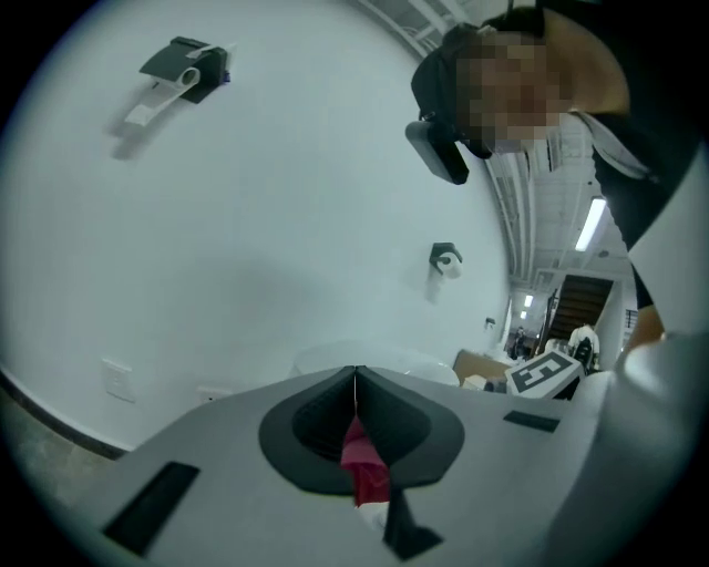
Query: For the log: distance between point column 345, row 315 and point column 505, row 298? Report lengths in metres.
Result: 4.123 meters
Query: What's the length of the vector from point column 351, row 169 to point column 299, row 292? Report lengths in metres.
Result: 0.387 meters
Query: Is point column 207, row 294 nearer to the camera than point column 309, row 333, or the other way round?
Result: point column 207, row 294
